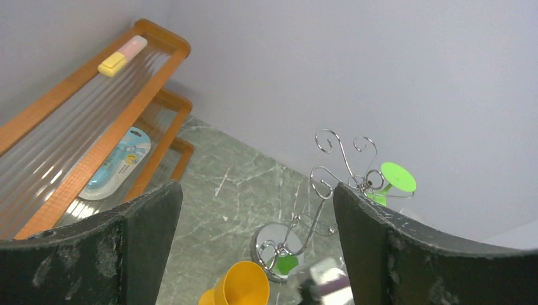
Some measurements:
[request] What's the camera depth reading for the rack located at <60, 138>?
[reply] 13.0 inches from the camera.
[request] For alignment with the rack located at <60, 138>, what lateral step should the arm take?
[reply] 9.8 inches to the left.
